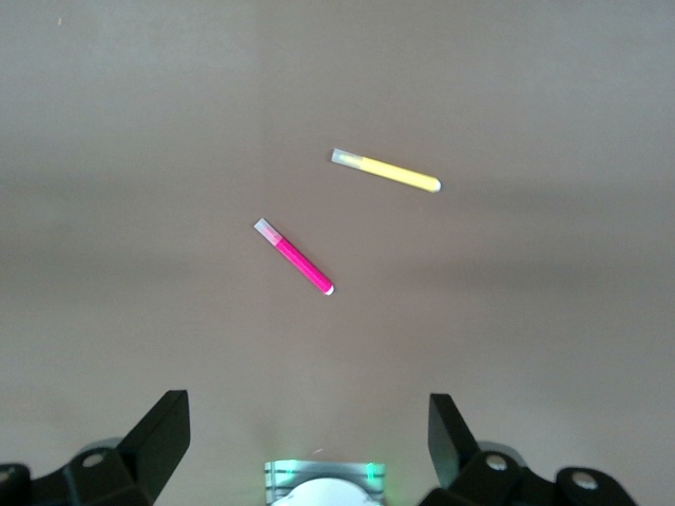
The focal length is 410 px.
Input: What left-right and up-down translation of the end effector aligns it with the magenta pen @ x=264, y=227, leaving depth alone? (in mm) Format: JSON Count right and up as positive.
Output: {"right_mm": -81, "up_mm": 53}
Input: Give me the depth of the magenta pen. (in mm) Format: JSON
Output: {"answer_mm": 513}
